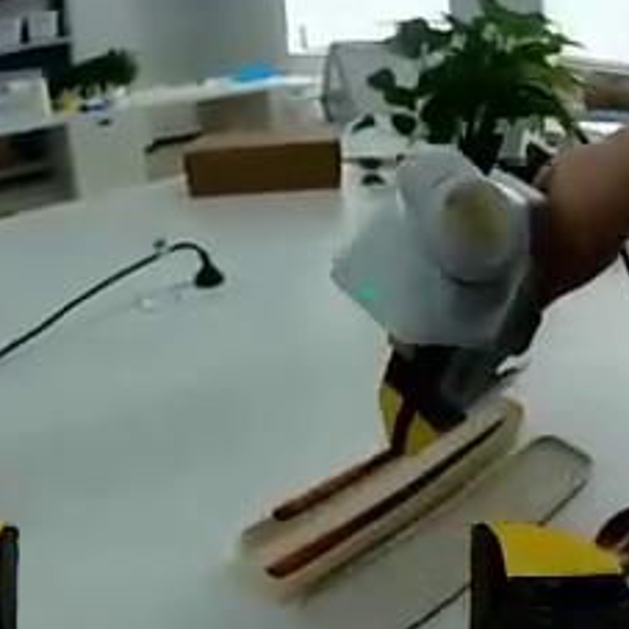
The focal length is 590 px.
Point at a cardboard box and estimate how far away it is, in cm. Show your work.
Pixel: (245, 159)
Opposite edges: (187, 167), (339, 157)
Size in pixels = sqrt((339 - 187)^2 + (167 - 157)^2) = 152 px
True size ≈ 29.3 cm
Distance = focal length * true size / size in pixels = 590 * 29.3 / 152 = 113.7 cm
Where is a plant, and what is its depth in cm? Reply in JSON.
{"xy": [491, 73], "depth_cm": 99.5}
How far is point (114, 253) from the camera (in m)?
0.885
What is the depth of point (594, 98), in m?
1.952
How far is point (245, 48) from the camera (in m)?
5.229
